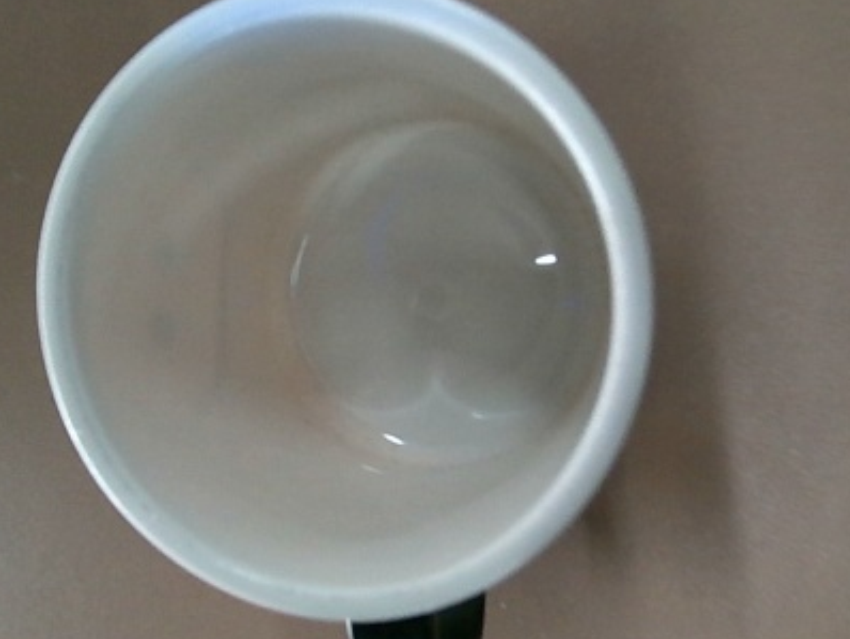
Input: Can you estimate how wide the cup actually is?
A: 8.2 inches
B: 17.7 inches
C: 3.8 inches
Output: C
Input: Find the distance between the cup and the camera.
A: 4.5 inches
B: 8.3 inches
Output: B
